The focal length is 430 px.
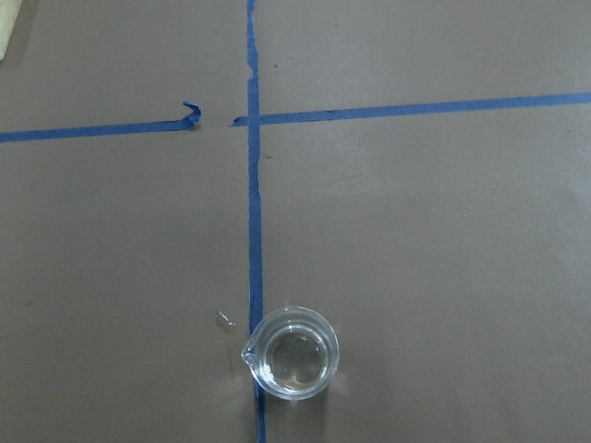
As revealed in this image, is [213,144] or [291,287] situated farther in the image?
[213,144]

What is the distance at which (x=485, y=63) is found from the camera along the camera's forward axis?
38.7 cm

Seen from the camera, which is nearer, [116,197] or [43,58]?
[116,197]

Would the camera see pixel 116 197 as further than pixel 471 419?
Yes

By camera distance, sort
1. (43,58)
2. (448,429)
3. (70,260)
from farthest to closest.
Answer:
(43,58)
(70,260)
(448,429)

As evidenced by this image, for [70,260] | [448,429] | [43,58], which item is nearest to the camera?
[448,429]

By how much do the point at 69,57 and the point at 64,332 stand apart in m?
0.259

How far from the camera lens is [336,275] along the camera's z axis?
315mm

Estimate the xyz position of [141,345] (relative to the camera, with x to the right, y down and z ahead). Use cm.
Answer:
(-10.9, 8.8, 29.9)

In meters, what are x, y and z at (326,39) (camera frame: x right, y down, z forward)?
(0.028, -0.171, 0.403)

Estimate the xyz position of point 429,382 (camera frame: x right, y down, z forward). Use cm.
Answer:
(8.9, 10.9, 28.5)

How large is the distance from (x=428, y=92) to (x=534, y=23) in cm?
13.5

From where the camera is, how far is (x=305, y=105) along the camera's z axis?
0.374m

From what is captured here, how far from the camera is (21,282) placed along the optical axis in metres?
0.319

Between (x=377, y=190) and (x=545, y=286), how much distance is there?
140 millimetres

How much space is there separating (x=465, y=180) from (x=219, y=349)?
22.9cm

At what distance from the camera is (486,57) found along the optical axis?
1.277 feet

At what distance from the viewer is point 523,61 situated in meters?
0.387

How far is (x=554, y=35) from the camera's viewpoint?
397 millimetres

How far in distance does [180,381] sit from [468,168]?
271 millimetres

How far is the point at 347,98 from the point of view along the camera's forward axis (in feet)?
1.234

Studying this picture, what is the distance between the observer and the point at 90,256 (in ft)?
1.070

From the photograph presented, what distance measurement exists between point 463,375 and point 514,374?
0.114 ft
